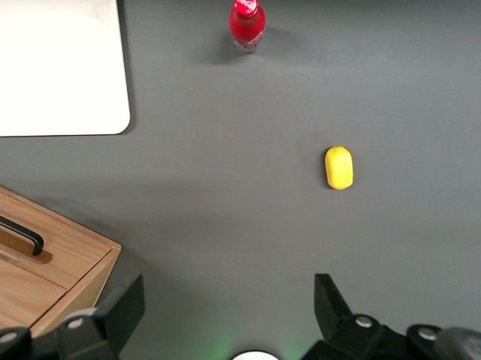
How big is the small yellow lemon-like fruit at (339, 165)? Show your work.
Physical size: about 7.9 cm
Edge pixels: (339, 146), (339, 189)
Size in the image = 189 - 146 = 43 px
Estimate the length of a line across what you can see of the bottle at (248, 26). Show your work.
Physical size: about 4.9 cm
Edge pixels: (229, 26), (264, 26)
Size in the image = 264 - 229 = 35 px
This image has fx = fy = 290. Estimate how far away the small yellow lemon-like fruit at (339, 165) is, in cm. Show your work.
Depth = focal length * physical size / size in the image = 290 * 7.9 / 43 = 53.3 cm
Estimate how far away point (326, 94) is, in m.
0.529
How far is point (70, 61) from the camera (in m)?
0.520
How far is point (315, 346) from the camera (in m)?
0.077
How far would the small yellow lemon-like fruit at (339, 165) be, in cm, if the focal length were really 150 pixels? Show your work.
Depth = focal length * physical size / size in the image = 150 * 7.9 / 43 = 27.6 cm
